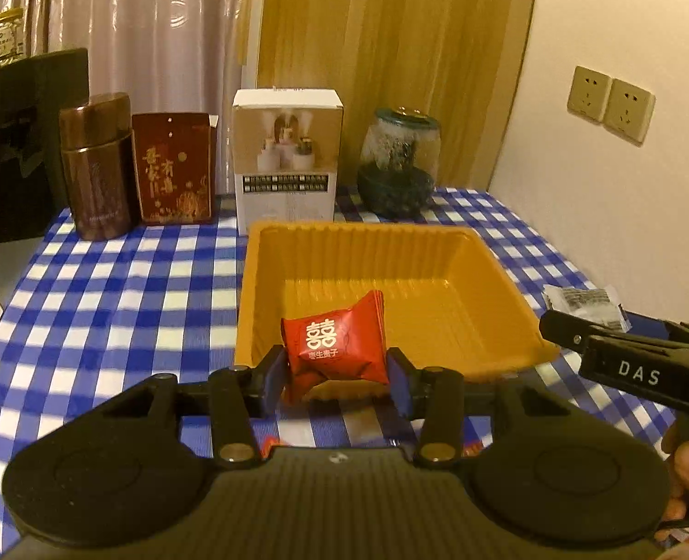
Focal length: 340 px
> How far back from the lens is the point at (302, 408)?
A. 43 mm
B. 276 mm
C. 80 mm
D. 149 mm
B
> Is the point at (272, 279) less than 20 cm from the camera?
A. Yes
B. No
B
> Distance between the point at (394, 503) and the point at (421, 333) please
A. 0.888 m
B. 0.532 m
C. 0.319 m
C
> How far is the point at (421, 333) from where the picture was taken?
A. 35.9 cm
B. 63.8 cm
A
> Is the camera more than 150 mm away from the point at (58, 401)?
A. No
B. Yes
B
